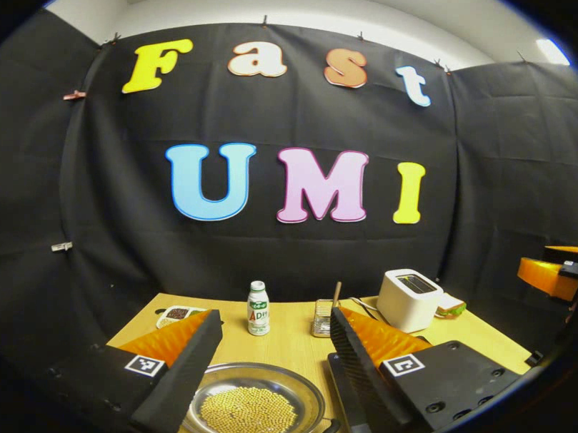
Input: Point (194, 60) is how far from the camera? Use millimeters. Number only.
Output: 671
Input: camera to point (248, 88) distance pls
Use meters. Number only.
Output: 0.749
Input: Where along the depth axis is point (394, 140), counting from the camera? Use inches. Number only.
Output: 34.1
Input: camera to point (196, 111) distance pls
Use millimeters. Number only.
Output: 730
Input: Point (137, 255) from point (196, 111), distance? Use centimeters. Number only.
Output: 68.5
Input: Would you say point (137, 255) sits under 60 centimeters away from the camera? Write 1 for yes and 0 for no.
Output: 0
